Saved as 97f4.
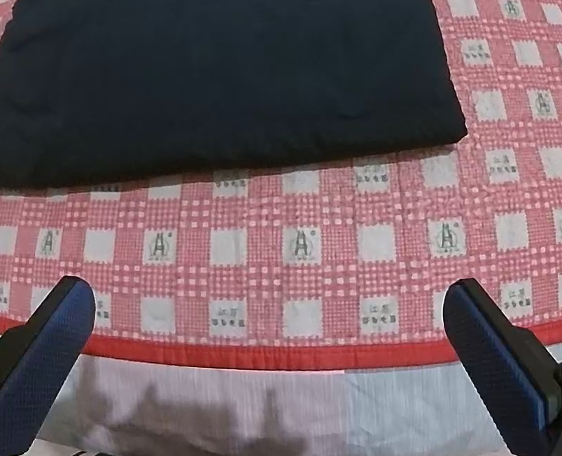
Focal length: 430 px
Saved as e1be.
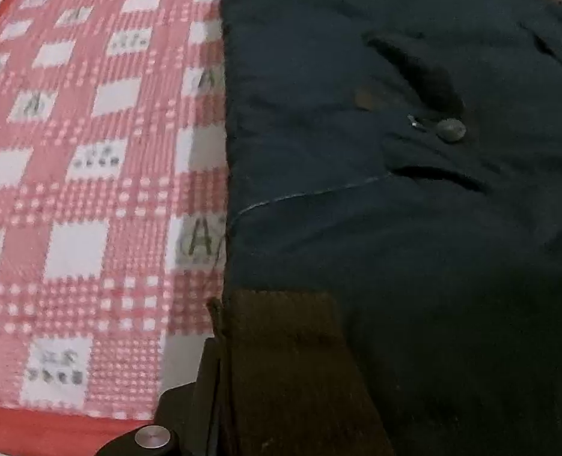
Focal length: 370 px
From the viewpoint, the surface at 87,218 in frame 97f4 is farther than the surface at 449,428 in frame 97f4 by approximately 2.8 inches.
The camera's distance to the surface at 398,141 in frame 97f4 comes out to 18.0 inches.
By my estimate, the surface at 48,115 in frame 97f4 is 19.1 inches from the camera.
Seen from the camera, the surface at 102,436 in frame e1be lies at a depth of 5.5 inches.
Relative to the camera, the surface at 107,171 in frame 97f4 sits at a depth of 19.1 inches.
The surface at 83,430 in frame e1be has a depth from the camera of 5.5 inches.
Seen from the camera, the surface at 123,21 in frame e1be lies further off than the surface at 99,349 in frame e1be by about 5.7 inches.
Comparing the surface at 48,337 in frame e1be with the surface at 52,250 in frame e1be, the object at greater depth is the surface at 52,250 in frame e1be.
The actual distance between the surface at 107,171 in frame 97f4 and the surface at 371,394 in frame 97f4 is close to 15.5 inches.
